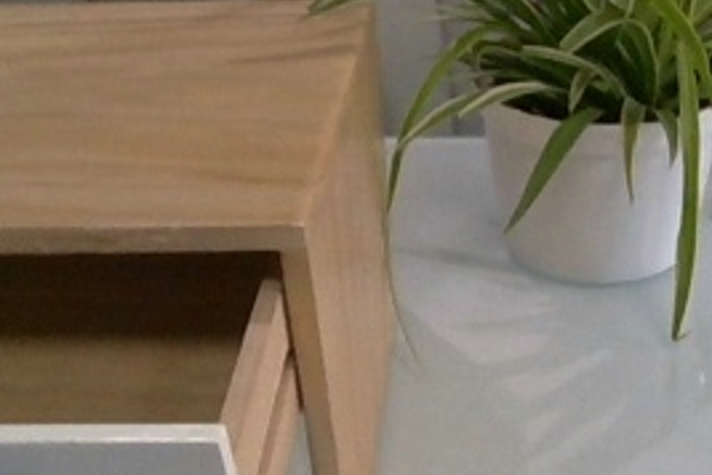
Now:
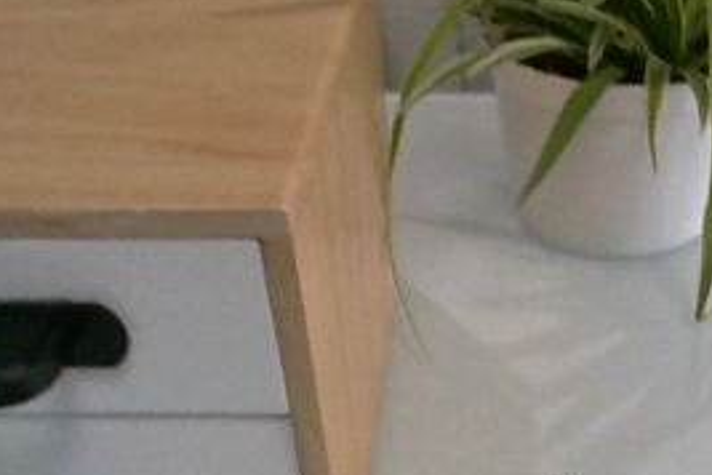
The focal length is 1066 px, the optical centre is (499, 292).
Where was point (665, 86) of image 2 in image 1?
[639, 125]
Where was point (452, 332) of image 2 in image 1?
[446, 353]
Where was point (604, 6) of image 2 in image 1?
[582, 53]
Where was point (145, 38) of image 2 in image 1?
[171, 82]
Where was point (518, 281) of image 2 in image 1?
[508, 307]
